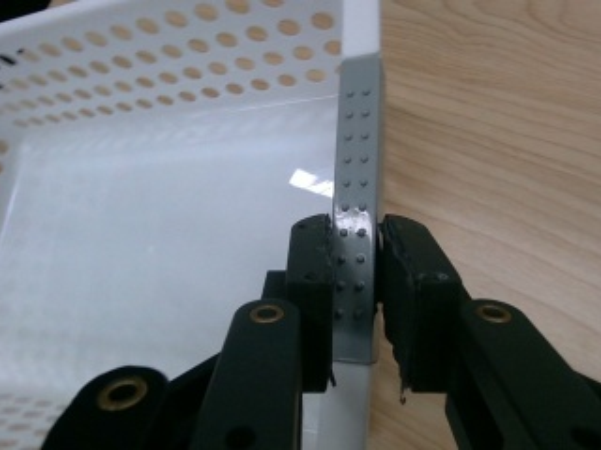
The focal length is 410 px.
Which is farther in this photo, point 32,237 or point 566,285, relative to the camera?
point 32,237

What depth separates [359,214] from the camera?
9.2 centimetres

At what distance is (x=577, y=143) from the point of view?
0.494 feet

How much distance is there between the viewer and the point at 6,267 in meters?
0.248

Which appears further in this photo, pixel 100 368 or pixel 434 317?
pixel 100 368

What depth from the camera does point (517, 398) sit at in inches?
1.92

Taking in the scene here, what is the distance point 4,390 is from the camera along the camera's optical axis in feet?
0.719

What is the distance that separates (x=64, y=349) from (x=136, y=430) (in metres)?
0.199

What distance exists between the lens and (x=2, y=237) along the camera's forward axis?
0.257 metres

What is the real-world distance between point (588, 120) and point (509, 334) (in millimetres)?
132

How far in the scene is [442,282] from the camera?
6.9cm

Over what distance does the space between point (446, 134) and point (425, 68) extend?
3.5 centimetres

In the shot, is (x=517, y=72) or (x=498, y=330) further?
(x=517, y=72)

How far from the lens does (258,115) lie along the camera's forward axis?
0.209 m

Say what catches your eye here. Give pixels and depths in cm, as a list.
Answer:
- white basket [113, 216]: 23.0 cm

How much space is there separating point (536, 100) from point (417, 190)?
0.060 metres

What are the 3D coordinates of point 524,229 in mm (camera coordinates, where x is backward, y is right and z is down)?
(-151, 86, 2)

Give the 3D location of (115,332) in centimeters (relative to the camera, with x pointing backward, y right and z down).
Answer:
(-21.1, -9.3, 5.5)
